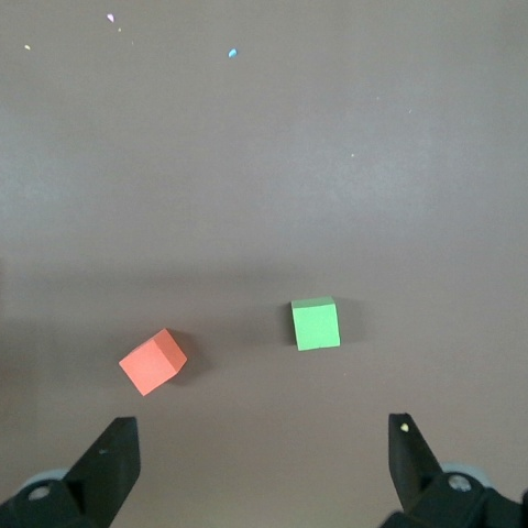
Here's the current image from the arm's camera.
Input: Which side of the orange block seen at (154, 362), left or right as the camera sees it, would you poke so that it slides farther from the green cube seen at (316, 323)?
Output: Right.
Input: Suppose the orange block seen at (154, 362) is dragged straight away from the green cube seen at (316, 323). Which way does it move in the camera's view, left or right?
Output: Left.
